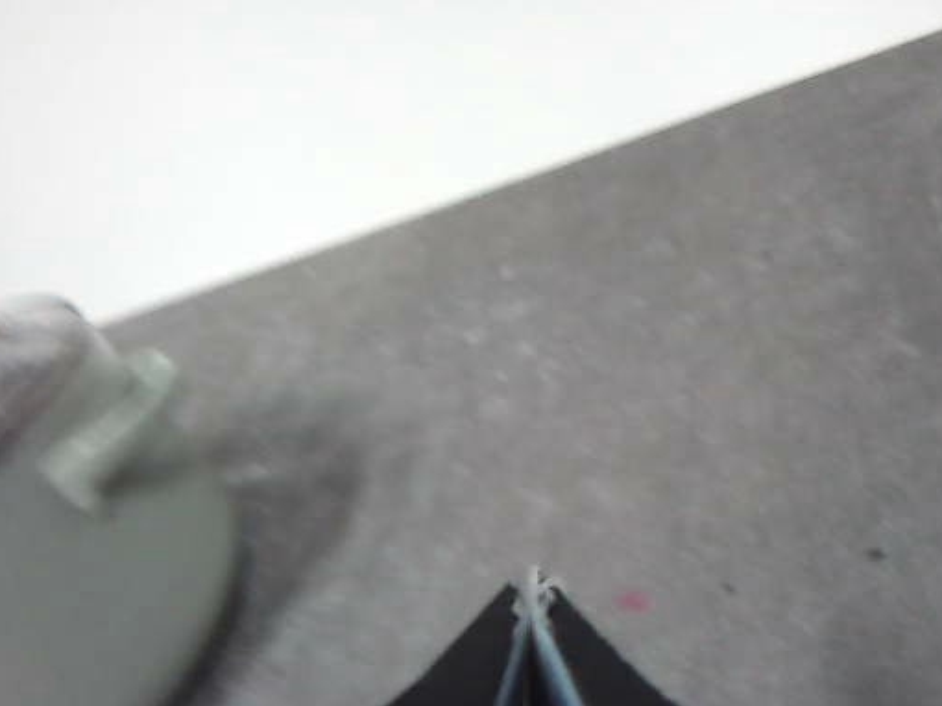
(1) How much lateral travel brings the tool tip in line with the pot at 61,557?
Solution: 17.4 centimetres to the left
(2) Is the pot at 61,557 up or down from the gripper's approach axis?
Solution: down
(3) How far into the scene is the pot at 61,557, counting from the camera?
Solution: approx. 30.6 centimetres
